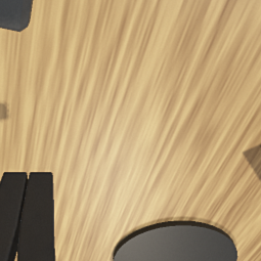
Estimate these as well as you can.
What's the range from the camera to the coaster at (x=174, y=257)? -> 26.7cm
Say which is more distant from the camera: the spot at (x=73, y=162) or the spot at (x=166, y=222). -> the spot at (x=166, y=222)
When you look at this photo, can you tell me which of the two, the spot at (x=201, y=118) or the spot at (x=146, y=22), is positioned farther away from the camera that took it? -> the spot at (x=201, y=118)
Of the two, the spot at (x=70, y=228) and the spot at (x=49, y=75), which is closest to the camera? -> the spot at (x=49, y=75)
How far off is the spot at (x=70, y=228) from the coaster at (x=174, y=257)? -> 8.1cm
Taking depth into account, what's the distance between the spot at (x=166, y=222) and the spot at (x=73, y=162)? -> 8.4cm
